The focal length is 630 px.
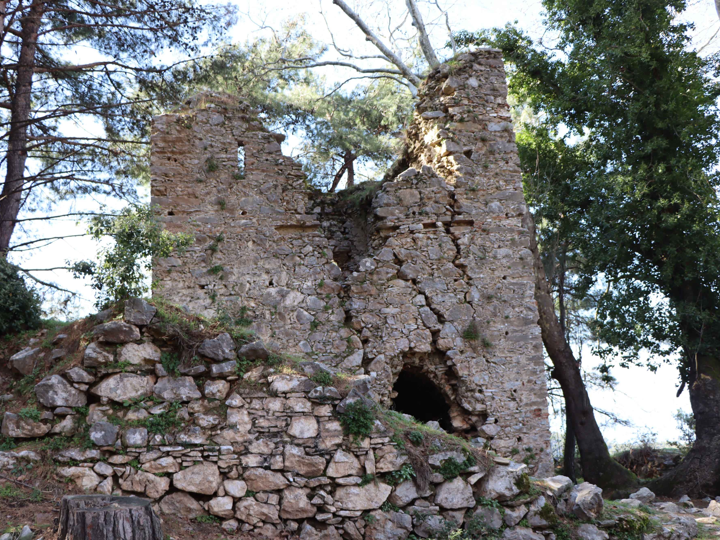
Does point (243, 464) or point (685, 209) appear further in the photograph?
point (685, 209)

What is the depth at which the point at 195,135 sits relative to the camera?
32.3 ft

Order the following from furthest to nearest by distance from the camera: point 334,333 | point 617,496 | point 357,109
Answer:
point 357,109, point 617,496, point 334,333

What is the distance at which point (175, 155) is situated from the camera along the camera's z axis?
31.9 ft

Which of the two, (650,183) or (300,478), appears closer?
(300,478)

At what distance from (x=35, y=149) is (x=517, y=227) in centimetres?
1010

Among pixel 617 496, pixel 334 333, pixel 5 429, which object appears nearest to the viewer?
pixel 5 429

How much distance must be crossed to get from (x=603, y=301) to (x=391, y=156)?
6.63 m

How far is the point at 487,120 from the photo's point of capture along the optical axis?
34.3 feet

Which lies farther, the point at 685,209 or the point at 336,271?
the point at 685,209

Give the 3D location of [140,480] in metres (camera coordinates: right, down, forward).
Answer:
(-2.06, 1.98, 5.94)

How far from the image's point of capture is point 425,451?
21.7ft

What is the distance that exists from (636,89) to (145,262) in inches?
429

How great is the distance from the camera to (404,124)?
55.0 ft

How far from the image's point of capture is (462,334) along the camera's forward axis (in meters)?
9.47

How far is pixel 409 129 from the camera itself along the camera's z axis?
37.8 feet

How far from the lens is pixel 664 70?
42.9 ft

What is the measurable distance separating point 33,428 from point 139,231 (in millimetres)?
2392

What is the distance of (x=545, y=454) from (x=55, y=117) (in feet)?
36.2

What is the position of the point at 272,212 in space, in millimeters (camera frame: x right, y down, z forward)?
(-1340, -876, 9739)

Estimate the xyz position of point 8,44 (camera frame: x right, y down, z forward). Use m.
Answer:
(-7.06, -4.54, 12.75)

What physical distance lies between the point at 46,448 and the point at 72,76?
31.2 feet

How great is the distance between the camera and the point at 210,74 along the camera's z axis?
13.1 meters
